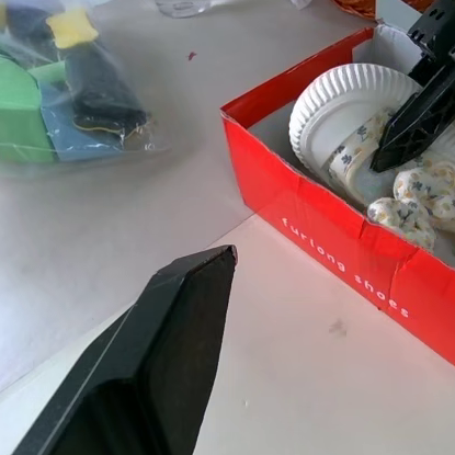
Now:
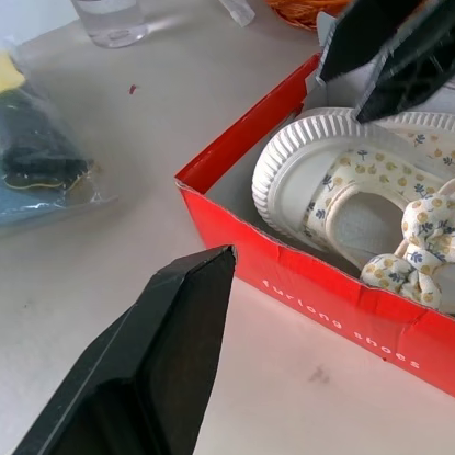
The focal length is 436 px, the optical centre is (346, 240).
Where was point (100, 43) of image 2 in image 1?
[165, 11]
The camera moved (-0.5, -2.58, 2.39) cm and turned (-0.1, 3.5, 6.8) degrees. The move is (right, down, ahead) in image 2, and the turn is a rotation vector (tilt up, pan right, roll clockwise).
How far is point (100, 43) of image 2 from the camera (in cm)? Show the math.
Match in image 1: (165, 11)
Lens distortion: too large to triangulate
Estimated depth ≈ 45.2 cm
